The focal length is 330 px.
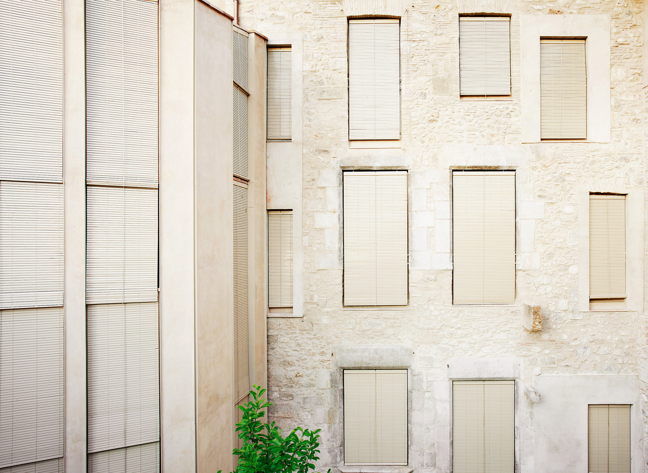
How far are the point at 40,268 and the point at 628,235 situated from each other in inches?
337

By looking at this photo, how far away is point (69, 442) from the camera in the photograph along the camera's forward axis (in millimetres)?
3736

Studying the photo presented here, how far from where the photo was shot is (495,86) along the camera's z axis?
223 inches

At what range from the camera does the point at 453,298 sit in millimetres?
5652

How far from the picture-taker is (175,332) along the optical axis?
4.08 metres

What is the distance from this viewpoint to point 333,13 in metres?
5.63

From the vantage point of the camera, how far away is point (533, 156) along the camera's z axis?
561 centimetres

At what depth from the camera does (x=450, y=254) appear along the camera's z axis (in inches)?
222

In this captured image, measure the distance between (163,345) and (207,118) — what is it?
9.49 ft

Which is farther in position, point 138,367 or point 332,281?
point 332,281

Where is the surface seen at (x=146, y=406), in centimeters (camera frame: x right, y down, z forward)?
(-213, 205, 401)

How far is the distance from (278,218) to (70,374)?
341 cm

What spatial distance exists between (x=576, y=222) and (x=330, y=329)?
4.50m

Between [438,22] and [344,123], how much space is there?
7.52ft

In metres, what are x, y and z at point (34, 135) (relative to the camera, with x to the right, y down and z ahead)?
(-3.21, -1.12, 3.71)

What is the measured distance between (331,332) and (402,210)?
2.39 meters

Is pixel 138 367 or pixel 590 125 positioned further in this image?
pixel 590 125

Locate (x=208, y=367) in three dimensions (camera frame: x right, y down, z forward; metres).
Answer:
(-1.46, 1.65, 4.22)

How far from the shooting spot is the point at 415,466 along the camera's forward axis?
5.52 metres

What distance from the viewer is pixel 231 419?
4.55 meters

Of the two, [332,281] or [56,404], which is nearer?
[56,404]
